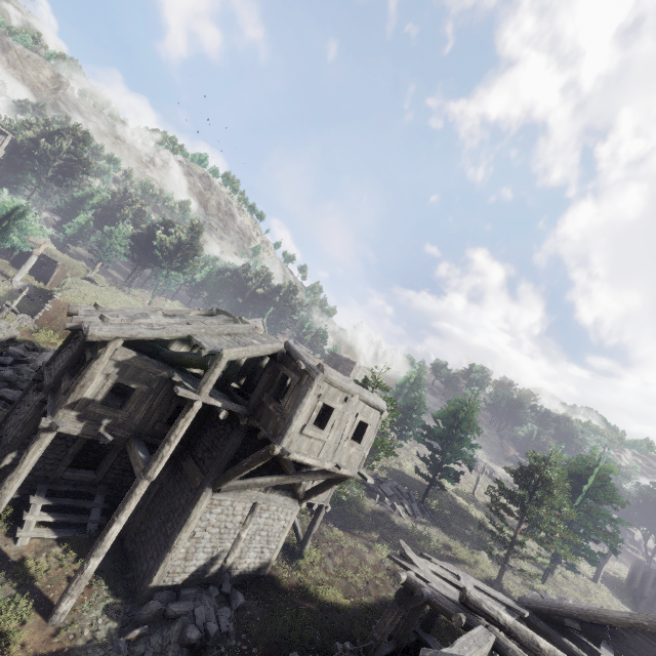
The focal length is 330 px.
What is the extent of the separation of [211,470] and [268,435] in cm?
275

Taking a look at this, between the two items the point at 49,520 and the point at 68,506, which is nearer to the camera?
the point at 49,520

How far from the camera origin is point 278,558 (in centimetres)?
1572

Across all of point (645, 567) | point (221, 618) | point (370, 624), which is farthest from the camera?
point (645, 567)

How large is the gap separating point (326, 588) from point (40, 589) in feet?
34.9

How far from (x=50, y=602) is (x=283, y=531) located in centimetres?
801

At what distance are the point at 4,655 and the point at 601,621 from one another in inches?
686

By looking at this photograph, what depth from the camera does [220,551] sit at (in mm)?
12711

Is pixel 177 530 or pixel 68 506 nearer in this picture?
pixel 177 530

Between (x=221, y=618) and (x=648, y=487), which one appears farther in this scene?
(x=648, y=487)

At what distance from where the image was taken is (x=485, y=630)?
28.0 ft

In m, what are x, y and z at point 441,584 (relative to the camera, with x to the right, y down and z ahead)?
(3.64, 8.26, 10.55)

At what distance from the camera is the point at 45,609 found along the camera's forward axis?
9.77 metres

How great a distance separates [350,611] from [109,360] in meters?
13.9

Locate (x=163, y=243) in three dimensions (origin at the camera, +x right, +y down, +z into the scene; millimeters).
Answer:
(-22946, -11795, 45750)

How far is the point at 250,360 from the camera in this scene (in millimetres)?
20047

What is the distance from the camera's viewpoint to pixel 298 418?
36.0ft

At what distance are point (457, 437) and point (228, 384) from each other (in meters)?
22.4

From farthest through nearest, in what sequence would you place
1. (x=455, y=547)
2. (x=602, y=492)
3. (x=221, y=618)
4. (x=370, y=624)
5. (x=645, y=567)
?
(x=645, y=567), (x=602, y=492), (x=455, y=547), (x=370, y=624), (x=221, y=618)

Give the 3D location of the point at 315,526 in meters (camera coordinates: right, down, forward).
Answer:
(-0.64, 9.94, 16.44)

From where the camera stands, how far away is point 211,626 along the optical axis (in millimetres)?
10688

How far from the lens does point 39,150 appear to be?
44031mm

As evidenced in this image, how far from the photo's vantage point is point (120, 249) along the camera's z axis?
5484 centimetres
